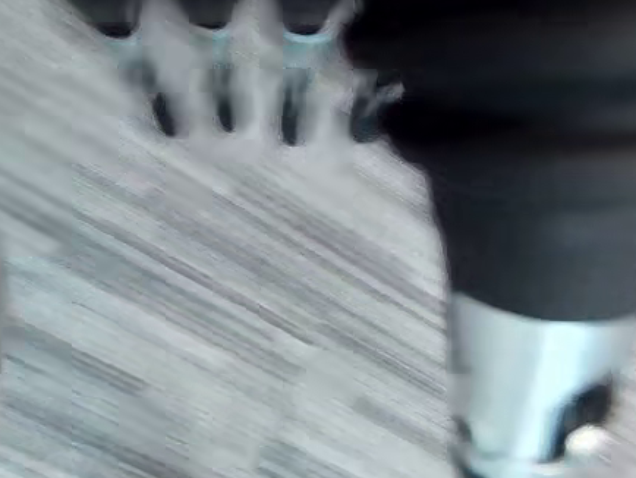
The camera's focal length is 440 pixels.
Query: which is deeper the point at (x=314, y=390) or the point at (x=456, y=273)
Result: point at (x=314, y=390)
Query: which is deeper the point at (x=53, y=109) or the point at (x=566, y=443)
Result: point at (x=53, y=109)
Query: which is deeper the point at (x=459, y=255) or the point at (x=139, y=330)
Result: point at (x=139, y=330)
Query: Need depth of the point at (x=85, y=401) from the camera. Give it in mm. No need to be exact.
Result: 506
